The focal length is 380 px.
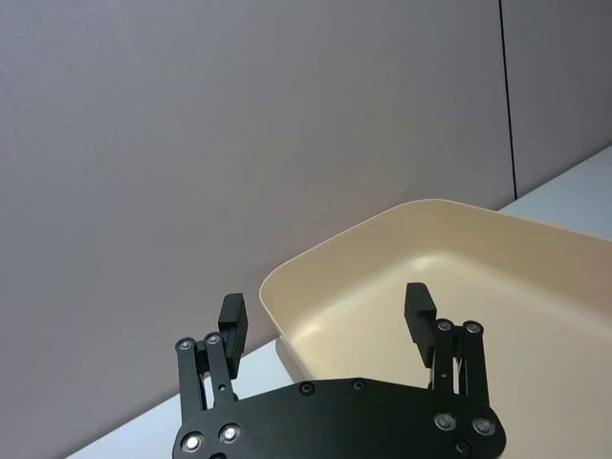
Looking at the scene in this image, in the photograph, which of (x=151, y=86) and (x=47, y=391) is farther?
(x=47, y=391)

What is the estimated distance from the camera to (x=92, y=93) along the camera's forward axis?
28.0 cm

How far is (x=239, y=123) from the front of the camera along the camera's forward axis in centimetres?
34.0

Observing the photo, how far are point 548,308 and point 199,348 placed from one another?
1.096 ft

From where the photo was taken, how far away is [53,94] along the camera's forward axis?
26.8 cm

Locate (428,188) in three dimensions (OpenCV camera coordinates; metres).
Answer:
(0.158, -0.054, 0.480)

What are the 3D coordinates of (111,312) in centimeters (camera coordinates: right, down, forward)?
(-17.2, 7.2, 33.2)

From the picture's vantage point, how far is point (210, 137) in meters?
0.331

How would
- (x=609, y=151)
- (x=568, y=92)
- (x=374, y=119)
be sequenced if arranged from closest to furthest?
(x=374, y=119), (x=568, y=92), (x=609, y=151)

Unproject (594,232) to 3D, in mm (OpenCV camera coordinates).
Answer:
(345, 2, 444)

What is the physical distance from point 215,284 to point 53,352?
14.7cm

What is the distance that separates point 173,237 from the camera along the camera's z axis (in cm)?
34.0

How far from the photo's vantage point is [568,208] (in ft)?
1.628

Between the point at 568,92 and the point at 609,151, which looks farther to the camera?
the point at 609,151

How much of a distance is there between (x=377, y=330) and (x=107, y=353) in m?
0.253

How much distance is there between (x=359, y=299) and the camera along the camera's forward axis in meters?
0.416

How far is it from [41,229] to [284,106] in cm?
22.8

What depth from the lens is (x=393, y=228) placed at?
0.445 meters

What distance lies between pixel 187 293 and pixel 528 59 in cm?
52.7

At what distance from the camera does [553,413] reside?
0.867ft

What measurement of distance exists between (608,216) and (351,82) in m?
0.370

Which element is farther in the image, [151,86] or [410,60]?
[410,60]

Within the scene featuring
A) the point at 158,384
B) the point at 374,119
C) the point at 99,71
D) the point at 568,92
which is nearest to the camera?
the point at 99,71
